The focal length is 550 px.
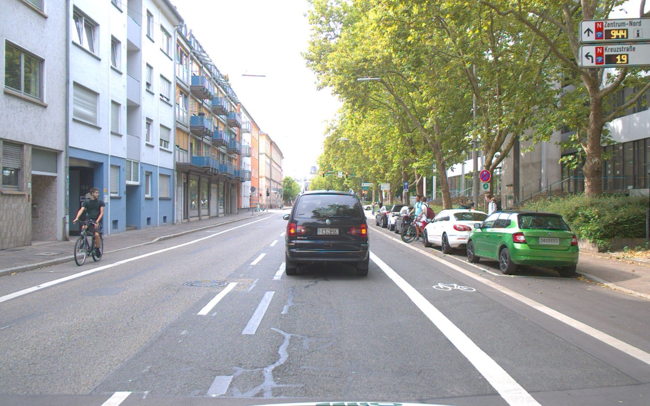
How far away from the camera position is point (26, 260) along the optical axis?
1395 centimetres

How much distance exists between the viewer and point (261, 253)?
15974mm

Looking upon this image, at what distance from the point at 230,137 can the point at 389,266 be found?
158 ft

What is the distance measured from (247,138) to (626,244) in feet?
195

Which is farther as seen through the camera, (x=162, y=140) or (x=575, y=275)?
(x=162, y=140)

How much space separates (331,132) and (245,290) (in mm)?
68868

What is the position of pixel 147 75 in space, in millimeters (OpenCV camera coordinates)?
(-9841, -6380, 29435)

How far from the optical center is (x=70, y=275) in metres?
11.8

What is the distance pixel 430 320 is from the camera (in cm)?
720

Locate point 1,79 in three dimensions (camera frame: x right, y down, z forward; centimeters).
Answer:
(-953, -331, 1585)

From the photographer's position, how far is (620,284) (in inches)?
453

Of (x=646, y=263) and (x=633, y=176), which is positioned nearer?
(x=646, y=263)

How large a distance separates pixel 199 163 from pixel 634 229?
29.9m

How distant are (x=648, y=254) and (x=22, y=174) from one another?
60.6ft

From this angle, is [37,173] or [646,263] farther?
[37,173]

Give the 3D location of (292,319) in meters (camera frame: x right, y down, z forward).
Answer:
(-0.49, 1.48, 7.09)

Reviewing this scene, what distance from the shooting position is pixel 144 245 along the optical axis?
21.3 meters

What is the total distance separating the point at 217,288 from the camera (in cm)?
948

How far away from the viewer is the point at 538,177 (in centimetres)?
4248

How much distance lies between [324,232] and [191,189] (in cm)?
3423

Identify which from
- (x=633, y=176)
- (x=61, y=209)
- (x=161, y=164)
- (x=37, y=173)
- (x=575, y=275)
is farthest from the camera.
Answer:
(x=633, y=176)

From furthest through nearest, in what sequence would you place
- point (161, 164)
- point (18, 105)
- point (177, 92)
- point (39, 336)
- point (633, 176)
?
1. point (633, 176)
2. point (177, 92)
3. point (161, 164)
4. point (18, 105)
5. point (39, 336)

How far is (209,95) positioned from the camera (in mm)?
41766
